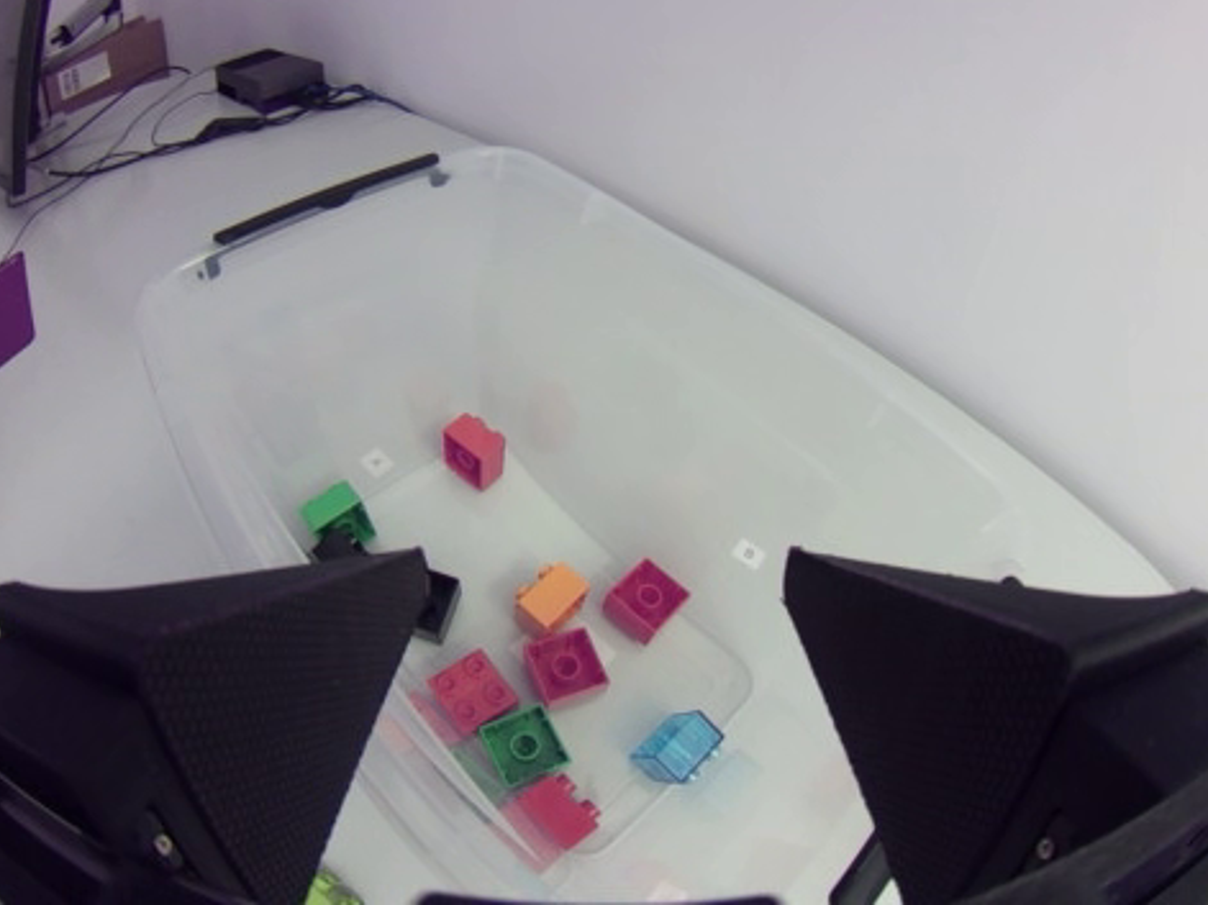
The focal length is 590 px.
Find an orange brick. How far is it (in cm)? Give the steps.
Position in the image: (552, 596)
Opposite edges: (523, 625), (576, 572)
Size in the image = √((576 − 523)² + (625 − 572)²) = 75 px
Real size ≈ 3.7 cm
Depth = focal length × real size / size in the image = 590 × 3.7 / 75 = 29.1 cm
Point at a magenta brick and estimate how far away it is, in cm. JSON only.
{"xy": [645, 598], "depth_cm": 29.3}
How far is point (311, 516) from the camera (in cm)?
26.9
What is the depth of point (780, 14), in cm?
38.9
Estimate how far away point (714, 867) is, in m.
0.214
